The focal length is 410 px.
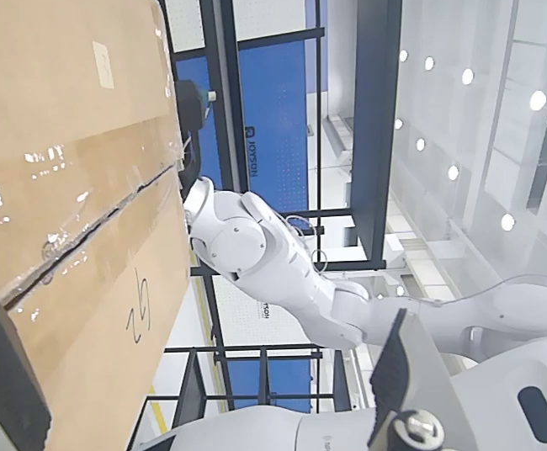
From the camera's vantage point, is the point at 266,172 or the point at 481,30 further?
the point at 481,30

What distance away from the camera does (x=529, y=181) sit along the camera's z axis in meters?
4.766

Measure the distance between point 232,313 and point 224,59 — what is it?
2.999 m

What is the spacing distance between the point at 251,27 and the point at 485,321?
8.933ft

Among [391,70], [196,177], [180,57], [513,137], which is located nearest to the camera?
[196,177]

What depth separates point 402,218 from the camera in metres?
6.036

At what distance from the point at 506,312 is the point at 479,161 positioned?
5.155m

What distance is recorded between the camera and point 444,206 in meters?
5.689

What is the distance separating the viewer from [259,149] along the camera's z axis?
321.5cm

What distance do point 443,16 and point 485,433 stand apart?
602.0 centimetres

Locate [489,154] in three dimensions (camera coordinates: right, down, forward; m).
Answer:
(2.432, -0.782, 5.161)

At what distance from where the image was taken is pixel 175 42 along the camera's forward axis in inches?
116.53

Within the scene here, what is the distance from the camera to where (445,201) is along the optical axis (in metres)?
5.689

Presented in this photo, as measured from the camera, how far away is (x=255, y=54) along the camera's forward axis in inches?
116.65

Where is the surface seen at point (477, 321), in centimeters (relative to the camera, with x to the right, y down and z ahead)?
(31.3, 14.7, 65.3)

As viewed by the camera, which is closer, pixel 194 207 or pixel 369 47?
pixel 194 207

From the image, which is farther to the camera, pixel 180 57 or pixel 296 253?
pixel 180 57

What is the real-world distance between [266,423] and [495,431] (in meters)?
0.270

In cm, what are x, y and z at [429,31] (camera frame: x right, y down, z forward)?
(190.6, -237.6, 573.3)

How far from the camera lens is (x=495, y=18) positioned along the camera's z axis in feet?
16.115

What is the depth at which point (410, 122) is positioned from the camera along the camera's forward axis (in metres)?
6.134

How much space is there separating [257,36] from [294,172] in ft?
3.170

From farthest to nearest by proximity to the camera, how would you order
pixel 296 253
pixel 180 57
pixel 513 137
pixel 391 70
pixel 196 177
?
1. pixel 513 137
2. pixel 180 57
3. pixel 391 70
4. pixel 296 253
5. pixel 196 177
